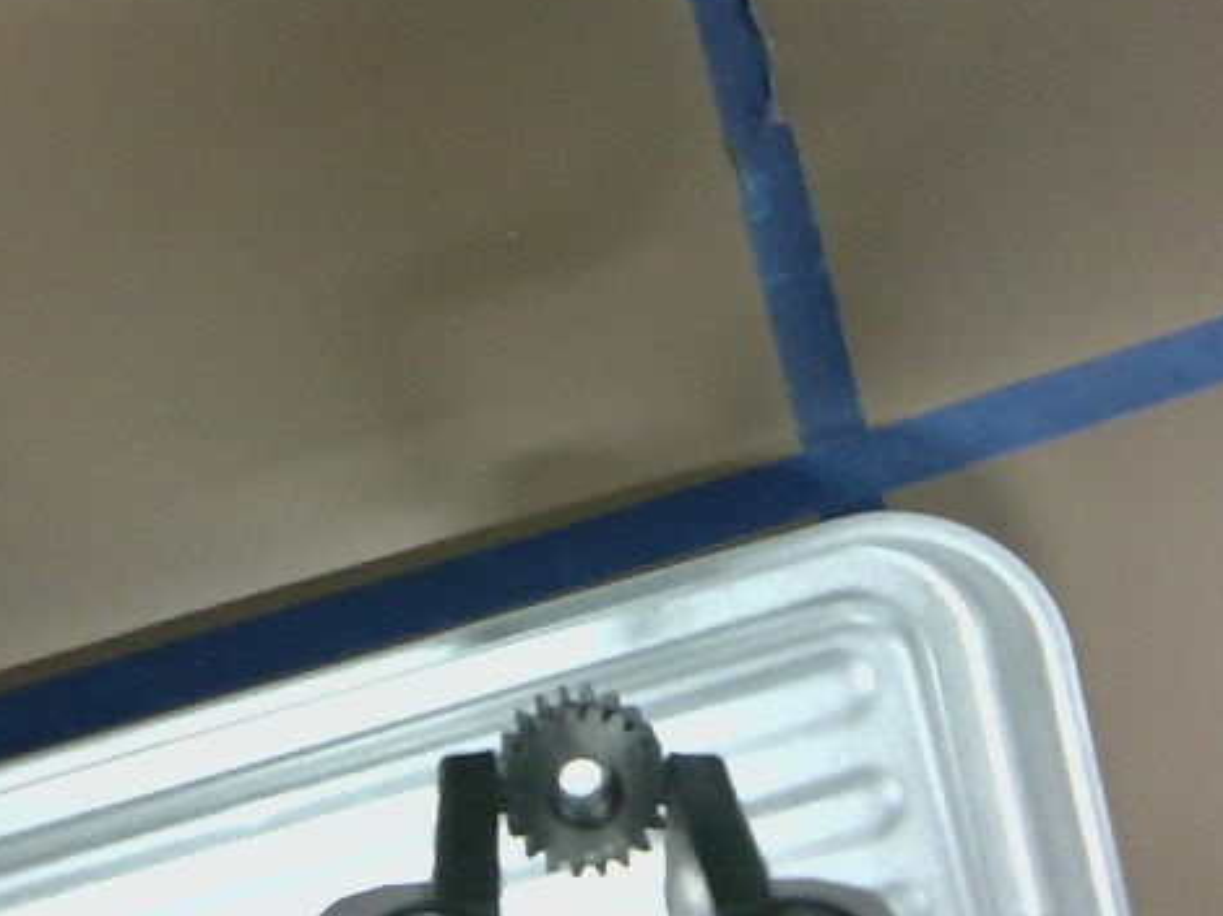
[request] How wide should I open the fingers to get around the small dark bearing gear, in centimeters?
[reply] 2.0 cm
